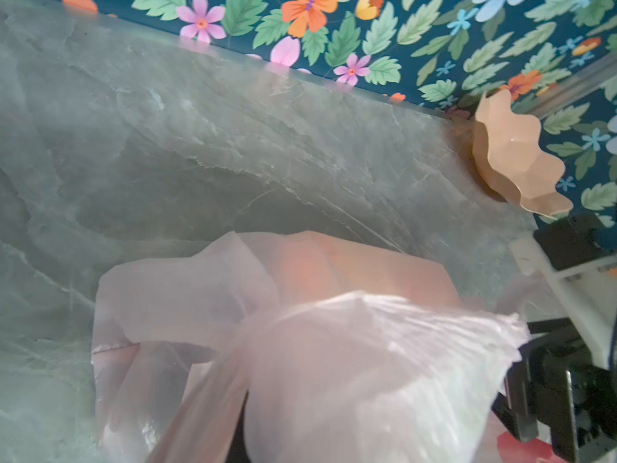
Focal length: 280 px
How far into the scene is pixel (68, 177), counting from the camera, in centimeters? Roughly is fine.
21 cm
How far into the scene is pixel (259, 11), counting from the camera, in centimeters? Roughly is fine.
34 cm
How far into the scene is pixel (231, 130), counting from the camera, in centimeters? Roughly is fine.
32 cm
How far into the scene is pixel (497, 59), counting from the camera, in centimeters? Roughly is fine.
54 cm
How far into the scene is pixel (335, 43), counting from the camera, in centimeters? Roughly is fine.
42 cm
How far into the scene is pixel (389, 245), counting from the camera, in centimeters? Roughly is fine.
40 cm
